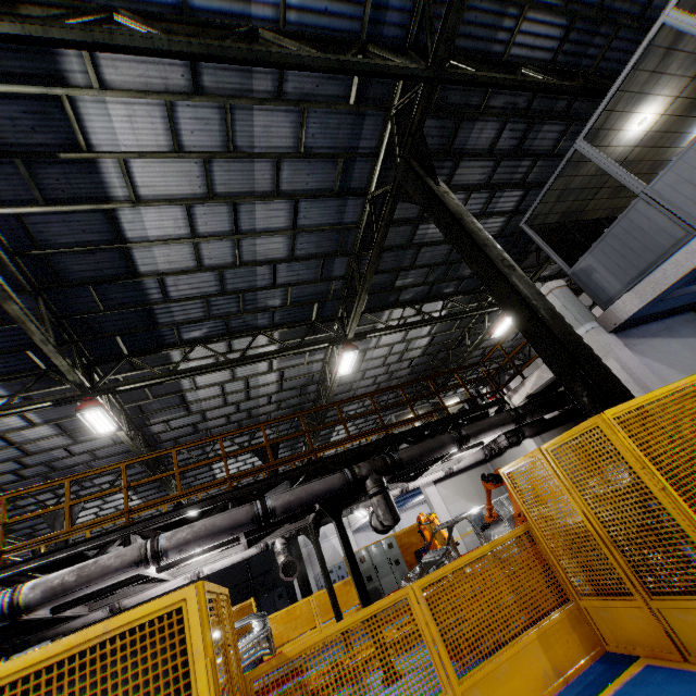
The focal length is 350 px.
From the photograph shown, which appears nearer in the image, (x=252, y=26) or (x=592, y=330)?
(x=252, y=26)

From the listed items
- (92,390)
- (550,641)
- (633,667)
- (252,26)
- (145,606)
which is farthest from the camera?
(92,390)

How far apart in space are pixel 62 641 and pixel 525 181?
1292cm

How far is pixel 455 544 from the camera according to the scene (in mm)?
10539

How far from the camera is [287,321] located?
11.8m

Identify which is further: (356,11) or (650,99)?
(650,99)

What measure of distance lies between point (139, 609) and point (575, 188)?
1078cm

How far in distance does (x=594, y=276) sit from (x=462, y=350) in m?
12.8

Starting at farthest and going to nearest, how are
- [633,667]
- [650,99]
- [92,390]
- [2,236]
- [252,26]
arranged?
[92,390]
[650,99]
[2,236]
[252,26]
[633,667]

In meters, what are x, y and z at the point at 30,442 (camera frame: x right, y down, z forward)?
(-10.63, 3.16, 11.67)

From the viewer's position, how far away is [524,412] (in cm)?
966

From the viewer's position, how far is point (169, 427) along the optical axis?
570 inches

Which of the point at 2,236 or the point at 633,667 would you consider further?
the point at 2,236

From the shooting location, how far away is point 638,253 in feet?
21.9

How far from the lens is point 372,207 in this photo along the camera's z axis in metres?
8.76

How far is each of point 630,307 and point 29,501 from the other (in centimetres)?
2243

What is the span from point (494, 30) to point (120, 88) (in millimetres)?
6935

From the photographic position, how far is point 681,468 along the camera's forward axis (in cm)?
379

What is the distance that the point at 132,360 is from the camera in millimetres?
10031

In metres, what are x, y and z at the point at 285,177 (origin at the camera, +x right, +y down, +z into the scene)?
(-1.37, -3.74, 7.65)

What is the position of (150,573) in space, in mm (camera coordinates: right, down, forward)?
(-4334, 4954, 7641)

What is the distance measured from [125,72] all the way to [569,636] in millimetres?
9869

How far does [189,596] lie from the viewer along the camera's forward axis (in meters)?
2.16
